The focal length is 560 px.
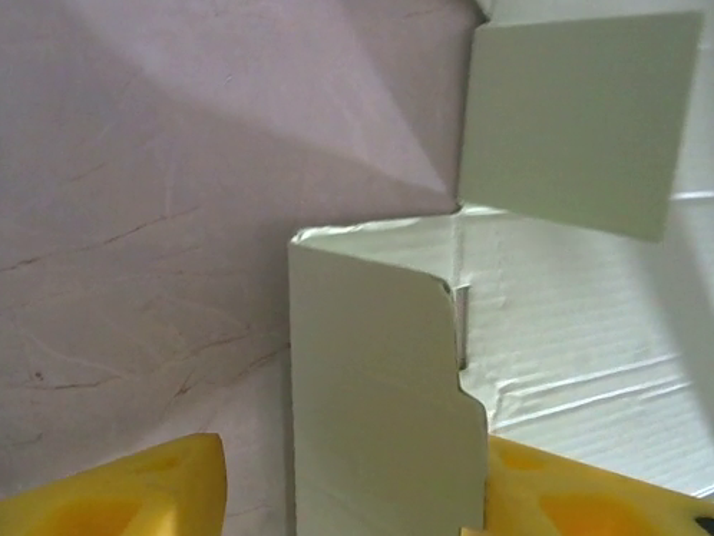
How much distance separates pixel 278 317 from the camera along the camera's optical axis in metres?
0.112

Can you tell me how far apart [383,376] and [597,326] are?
0.091m

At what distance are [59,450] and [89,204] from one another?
4.4 centimetres

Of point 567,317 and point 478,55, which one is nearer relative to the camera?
point 478,55

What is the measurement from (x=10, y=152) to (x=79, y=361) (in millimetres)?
37

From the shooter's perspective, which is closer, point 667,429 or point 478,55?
point 478,55

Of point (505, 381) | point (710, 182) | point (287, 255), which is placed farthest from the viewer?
point (710, 182)

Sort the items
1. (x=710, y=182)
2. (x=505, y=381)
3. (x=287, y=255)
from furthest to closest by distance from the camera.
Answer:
(x=710, y=182) → (x=505, y=381) → (x=287, y=255)

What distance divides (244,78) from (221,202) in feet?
0.075

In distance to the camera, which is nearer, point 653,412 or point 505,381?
point 505,381

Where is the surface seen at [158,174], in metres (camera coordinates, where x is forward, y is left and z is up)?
(0.096, 0.035, 0.016)

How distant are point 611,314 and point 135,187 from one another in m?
0.128

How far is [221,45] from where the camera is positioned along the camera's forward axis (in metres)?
0.097

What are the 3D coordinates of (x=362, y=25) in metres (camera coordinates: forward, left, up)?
(0.108, -0.001, 0.047)

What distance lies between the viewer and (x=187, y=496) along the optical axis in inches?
2.79

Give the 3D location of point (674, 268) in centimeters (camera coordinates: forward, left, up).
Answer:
(16.7, -9.2, 0.0)

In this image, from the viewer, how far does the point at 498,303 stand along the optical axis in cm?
13.8

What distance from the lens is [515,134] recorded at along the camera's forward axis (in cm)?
11.5

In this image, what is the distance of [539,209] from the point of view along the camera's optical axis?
0.113m

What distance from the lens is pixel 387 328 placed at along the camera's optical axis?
8.6 centimetres

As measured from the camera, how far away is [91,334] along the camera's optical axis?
96 millimetres

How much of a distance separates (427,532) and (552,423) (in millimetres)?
81

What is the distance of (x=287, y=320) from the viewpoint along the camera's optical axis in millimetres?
113
